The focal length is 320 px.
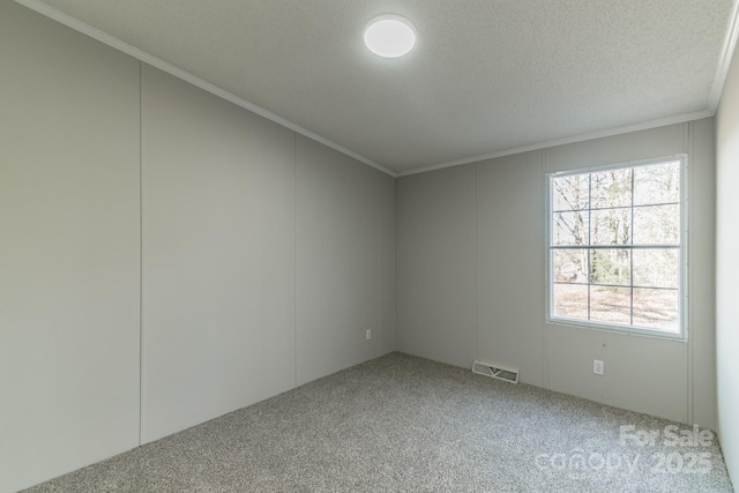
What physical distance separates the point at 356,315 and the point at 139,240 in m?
2.33

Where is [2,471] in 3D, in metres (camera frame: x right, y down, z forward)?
(-1.83, 1.12, 1.62)

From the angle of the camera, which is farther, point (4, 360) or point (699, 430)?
point (699, 430)

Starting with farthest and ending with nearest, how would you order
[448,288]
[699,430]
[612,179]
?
[448,288]
[612,179]
[699,430]

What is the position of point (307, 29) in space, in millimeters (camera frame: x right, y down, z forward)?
(-335, -1177, 1756)

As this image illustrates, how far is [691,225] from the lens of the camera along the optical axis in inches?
98.0

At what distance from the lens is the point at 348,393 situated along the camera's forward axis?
2996 mm

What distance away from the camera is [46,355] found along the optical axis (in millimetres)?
1749

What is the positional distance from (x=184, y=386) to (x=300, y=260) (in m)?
1.38

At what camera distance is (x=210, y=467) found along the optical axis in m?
1.93

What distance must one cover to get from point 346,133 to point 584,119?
2062mm

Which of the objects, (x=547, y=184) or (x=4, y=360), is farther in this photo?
(x=547, y=184)

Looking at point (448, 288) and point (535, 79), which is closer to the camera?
point (535, 79)

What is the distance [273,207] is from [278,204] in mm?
68

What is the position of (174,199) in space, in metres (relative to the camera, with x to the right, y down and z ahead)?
(-1.37, -0.33, 2.28)

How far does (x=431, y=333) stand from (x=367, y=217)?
64.4 inches

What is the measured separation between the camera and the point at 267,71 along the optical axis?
7.13ft

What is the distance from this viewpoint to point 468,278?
12.2 ft

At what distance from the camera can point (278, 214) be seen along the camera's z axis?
296 centimetres

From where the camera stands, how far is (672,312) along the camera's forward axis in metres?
2.60

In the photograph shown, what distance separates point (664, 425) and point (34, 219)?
4.37 metres

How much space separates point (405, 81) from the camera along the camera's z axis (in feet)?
7.26

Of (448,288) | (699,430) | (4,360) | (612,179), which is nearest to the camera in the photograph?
(4,360)
